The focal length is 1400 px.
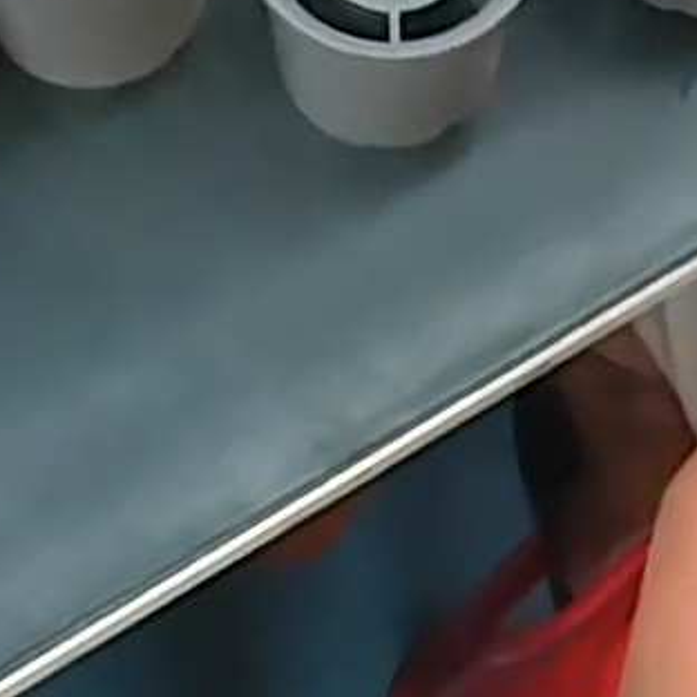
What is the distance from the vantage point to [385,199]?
0.31m

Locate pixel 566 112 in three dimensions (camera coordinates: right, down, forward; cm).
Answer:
(4.9, -5.3, 31.3)

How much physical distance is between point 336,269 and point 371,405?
32 mm

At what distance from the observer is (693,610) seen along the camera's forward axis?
0.14 m

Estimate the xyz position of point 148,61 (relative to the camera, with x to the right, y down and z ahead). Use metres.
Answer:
(-0.044, -0.064, 0.311)

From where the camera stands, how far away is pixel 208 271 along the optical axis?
30.2cm

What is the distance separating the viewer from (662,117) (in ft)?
1.02

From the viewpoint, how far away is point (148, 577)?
288 millimetres

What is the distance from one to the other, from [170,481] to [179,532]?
0.01m

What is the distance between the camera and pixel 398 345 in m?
0.30

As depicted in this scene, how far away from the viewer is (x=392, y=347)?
11.71 inches

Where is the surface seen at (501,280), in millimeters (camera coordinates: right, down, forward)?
(33, -15, 303)

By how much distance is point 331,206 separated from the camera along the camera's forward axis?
1.011ft

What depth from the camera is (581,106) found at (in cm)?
31.3

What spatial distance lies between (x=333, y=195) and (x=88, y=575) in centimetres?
9.7

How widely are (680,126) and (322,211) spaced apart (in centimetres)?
8.1
